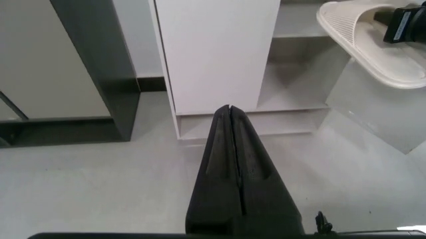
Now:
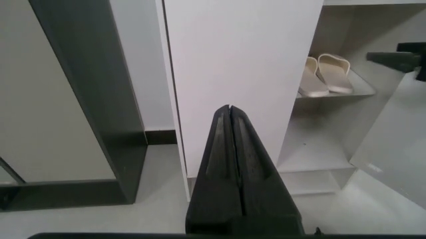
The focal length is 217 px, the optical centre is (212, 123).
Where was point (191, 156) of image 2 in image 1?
[178, 93]
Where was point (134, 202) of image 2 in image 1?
[129, 139]
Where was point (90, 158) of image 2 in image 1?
[85, 94]
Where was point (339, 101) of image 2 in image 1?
[321, 46]
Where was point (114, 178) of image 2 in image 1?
[109, 115]
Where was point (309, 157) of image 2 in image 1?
[289, 99]
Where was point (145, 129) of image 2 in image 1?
[137, 75]
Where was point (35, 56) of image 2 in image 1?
out of view
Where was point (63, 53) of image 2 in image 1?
out of view
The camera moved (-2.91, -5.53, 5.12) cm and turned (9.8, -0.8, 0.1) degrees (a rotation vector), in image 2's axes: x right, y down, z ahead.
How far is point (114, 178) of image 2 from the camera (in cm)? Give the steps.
Same point in image 1: (109, 115)
Lens distortion: small
Corrected for the turn = (109, 115) rotated by (-9.8, 0.8, -0.1) degrees = (112, 152)
Disparity in y = 152 − 178 = -26 px
Pixels from centre = 152 − 123 = 29 px
Depth = (focal length × move down − pixels from centre × move ahead) / disparity = (217 × (-5.53) − 29 × 5.12) / (-26) = (-1200.01 − 148.48) / (-26) = -1348.49 / (-26) = 51.9 cm
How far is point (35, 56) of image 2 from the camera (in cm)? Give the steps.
Same point in image 1: out of view, so can't triangulate
Depth ≈ 31.6 cm
